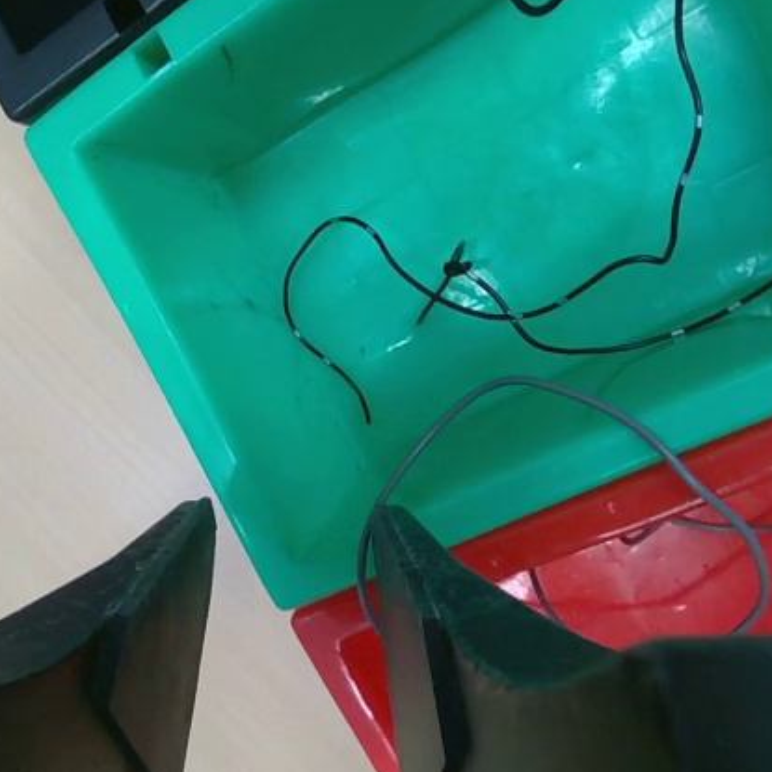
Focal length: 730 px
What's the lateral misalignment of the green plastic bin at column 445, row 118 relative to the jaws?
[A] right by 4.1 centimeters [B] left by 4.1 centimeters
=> A
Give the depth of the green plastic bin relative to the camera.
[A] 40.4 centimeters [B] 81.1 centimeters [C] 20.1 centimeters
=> C
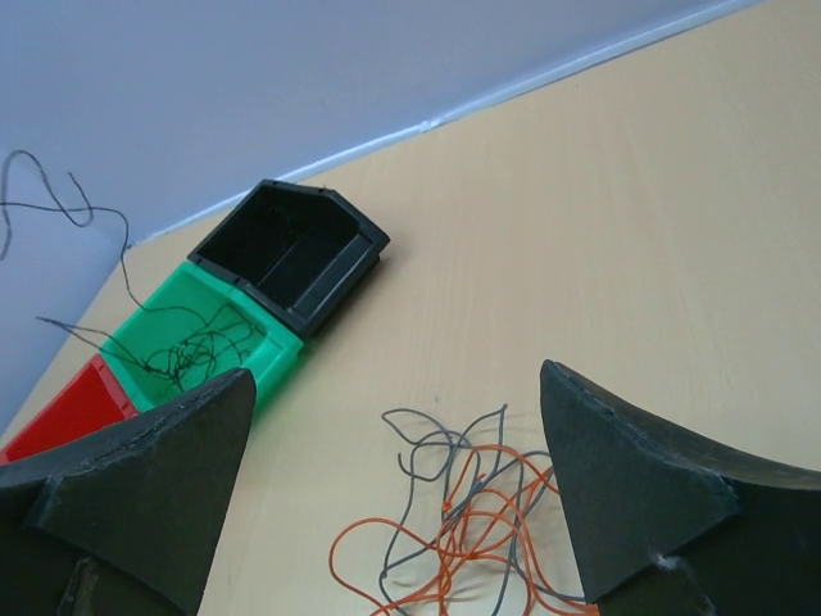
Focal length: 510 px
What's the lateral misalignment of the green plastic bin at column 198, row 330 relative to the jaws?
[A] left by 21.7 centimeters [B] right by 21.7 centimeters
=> A
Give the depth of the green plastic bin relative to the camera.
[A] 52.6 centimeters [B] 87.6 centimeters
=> A
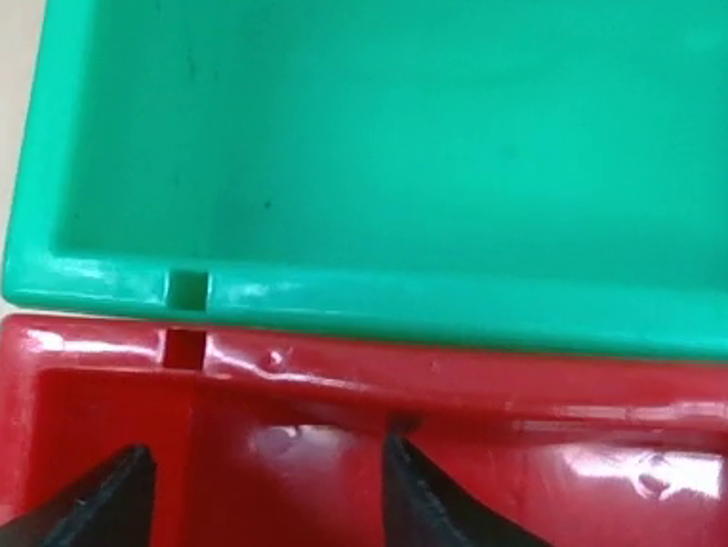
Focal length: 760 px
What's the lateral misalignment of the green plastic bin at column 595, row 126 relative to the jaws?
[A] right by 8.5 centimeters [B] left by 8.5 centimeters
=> A
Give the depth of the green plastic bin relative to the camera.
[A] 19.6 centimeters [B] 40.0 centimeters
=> A
